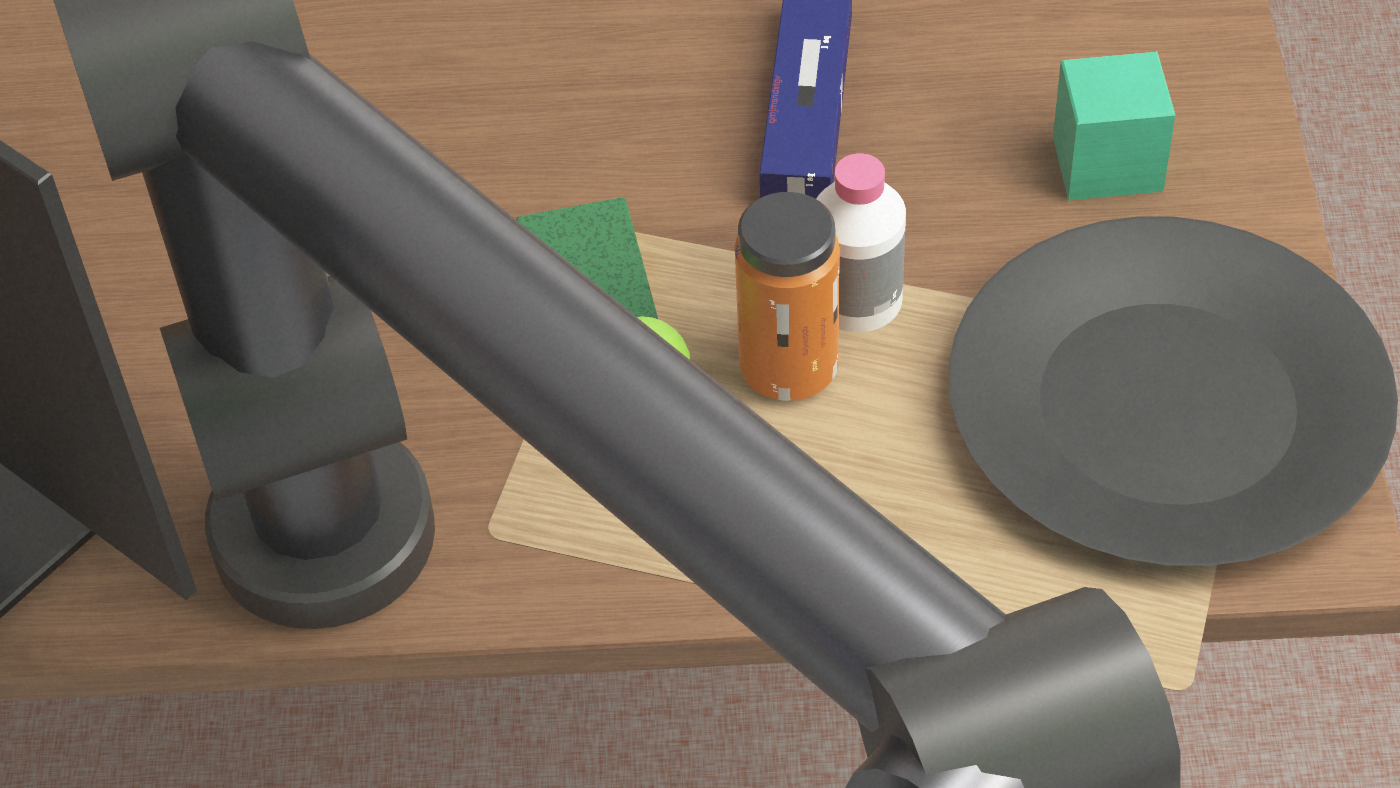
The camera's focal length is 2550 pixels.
So how far away from us is pixel column 344, row 554 in this picture in metres? Return JSON.
Answer: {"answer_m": 1.5}
In this picture, how far from the camera is the plate at column 1173, row 391 in metres? Return JSON.
Answer: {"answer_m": 1.6}
depth from camera for the bottle at column 867, row 243
In metres, please. Return JSON.
Answer: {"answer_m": 1.5}
Please tell me the depth of the block at column 1113, row 125 as seen from the camera. In metres, please. Return JSON.
Answer: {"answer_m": 1.6}
